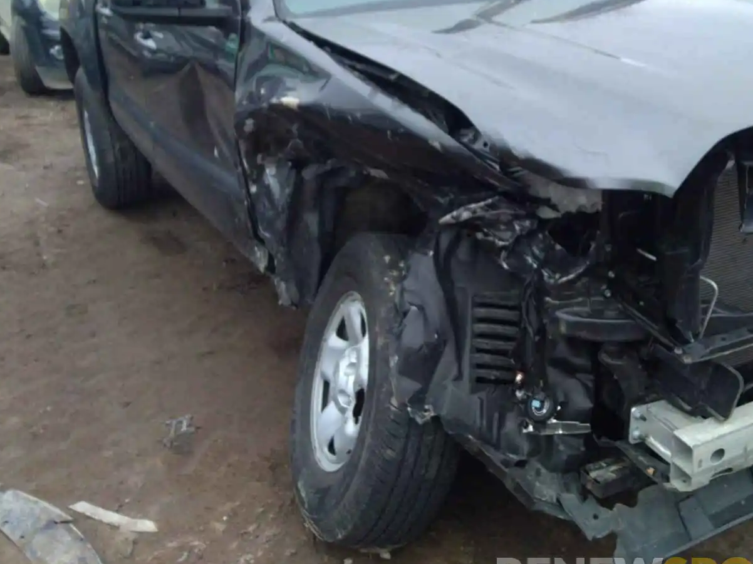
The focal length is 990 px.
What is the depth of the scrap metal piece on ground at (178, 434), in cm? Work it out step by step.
Endpoints: (184, 415), (184, 453)
True size ~ 13.5 cm
Size in pixels = 453 - 415 = 38 px
Distance from the camera = focal length * true size / size in pixels = 990 * 13.5 / 38 = 351.7 cm
